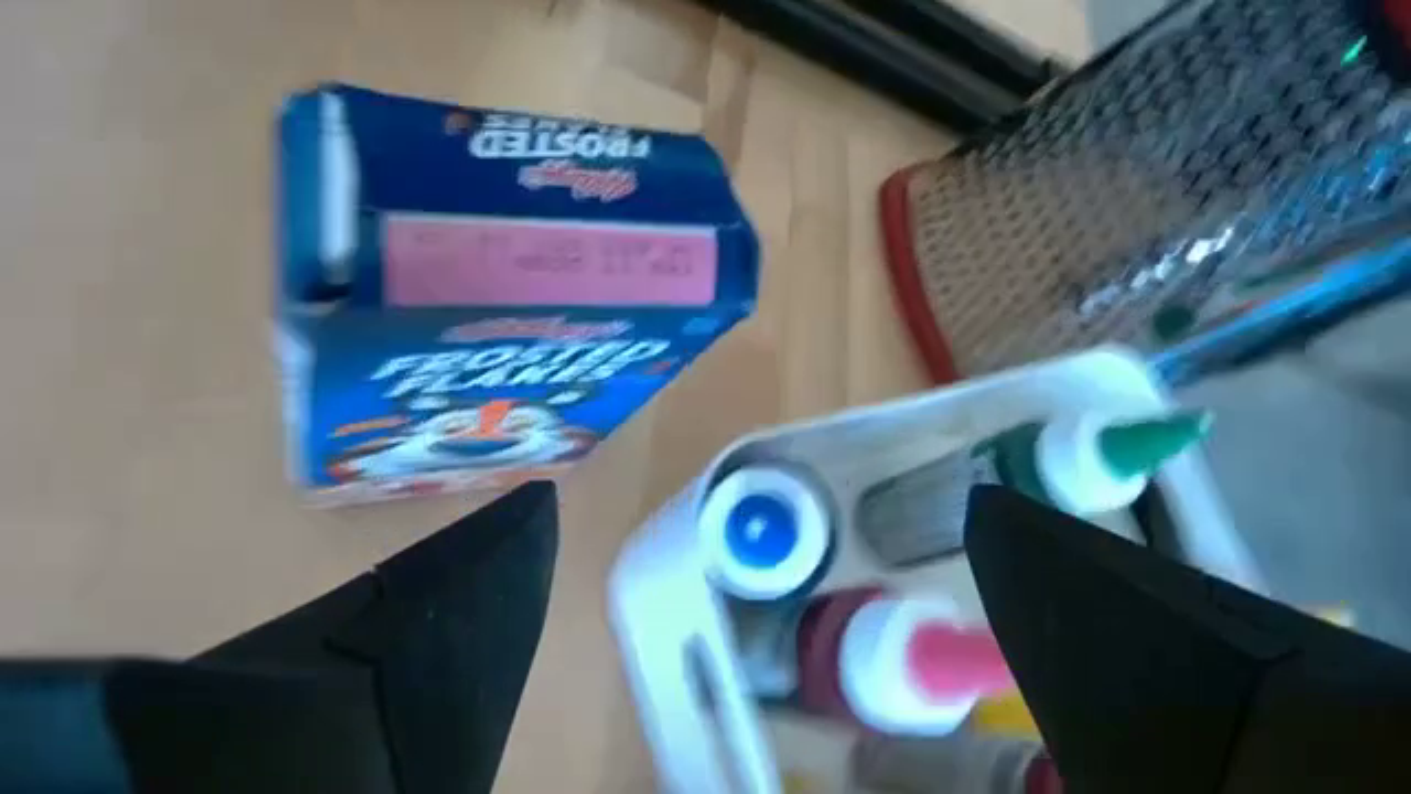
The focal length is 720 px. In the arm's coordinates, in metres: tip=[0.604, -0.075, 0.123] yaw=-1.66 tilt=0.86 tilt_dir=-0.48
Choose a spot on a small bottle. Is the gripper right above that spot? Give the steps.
Small bottle: pixel (761, 521)
Spot straight below the gripper: (561, 610)
Offset right in the image ≈ 0.023 m
Offset up in the image ≈ 0.011 m
Image right, in the arm's axes = (cos(yaw), sin(yaw)) = (cos(-1.66), sin(-1.66)) = (-0.089, -0.996)
Image up, in the arm's axes = (-sin(yaw), cos(yaw)) = (0.996, -0.089)
Move = offset right × image right + offset up × image up = 0.023 × (-0.089, -0.996) + 0.011 × (0.996, -0.089) = (0.009, -0.024) m
Target = tip + move = (0.604, -0.075) + (0.009, -0.024) = (0.613, -0.099) m
Length of the move = √(0.009² + (-0.024)²) = 0.026 m
Lined up (within 0.02 m)? 0.026 ≥ 0.02, so no
